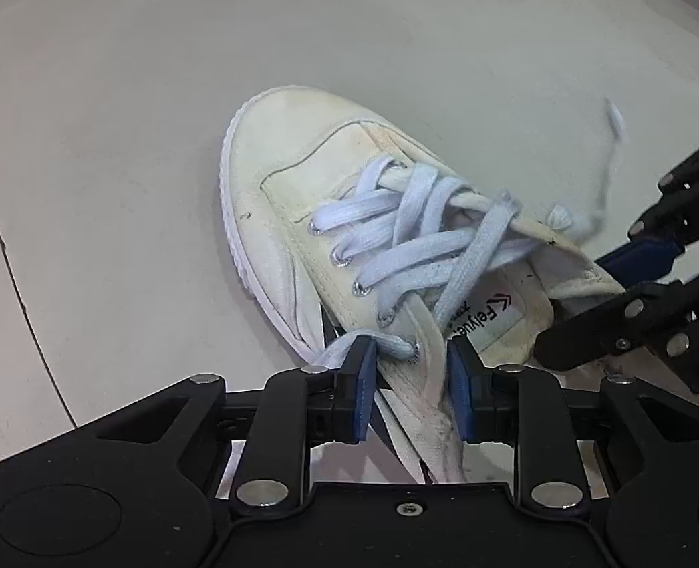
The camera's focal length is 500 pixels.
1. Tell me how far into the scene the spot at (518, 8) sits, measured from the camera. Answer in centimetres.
35.4
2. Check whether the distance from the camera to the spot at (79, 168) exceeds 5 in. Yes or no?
Yes
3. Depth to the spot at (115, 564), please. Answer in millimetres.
49
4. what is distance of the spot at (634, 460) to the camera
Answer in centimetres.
6.8
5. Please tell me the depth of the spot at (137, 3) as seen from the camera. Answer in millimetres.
335
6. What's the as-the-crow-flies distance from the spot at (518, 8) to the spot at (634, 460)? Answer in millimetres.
395
